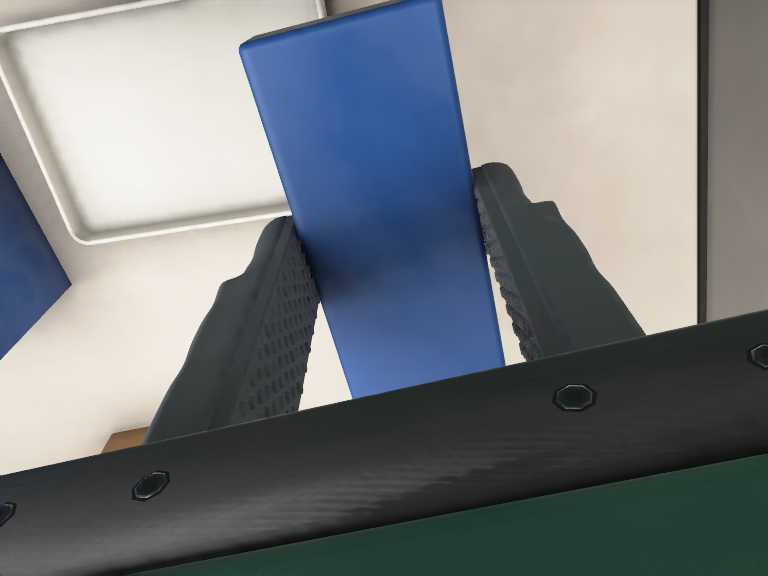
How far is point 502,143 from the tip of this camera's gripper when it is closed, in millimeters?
190

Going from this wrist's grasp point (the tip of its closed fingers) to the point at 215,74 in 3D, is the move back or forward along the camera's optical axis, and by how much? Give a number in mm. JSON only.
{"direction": "forward", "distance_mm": 147}

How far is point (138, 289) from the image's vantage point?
398 millimetres

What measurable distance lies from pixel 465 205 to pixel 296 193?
4.5 centimetres

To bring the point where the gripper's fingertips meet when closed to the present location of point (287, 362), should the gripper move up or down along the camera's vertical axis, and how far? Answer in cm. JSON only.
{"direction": "down", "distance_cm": 3.5}

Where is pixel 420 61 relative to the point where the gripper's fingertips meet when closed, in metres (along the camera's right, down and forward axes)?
(0.006, -0.036, -0.036)

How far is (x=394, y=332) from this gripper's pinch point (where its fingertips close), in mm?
31

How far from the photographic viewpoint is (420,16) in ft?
0.473

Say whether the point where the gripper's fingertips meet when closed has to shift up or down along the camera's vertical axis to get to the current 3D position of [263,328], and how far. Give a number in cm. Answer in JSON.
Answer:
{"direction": "down", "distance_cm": 2.6}

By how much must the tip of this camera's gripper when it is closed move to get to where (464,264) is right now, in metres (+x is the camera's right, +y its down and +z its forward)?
(0.020, 0.011, -0.010)

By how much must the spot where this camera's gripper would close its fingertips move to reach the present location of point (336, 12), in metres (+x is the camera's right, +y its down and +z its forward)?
(-0.027, -0.124, 0.135)

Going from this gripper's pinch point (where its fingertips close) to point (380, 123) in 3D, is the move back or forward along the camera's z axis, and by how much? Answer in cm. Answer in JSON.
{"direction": "back", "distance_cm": 2.9}

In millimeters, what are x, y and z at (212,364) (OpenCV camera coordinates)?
(-32, 14, 116)

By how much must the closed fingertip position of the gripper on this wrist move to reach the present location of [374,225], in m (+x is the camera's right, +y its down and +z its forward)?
(-0.005, 0.001, -0.016)

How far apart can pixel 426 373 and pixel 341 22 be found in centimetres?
10.3

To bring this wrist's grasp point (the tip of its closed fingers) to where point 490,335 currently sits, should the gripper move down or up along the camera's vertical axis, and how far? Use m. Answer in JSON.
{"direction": "down", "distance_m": 0.032}

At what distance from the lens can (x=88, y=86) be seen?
13.20 inches

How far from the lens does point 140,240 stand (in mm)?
382

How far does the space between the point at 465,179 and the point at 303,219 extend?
45 millimetres

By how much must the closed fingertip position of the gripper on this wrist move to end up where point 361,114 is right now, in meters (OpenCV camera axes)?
(-0.008, -0.025, -0.030)
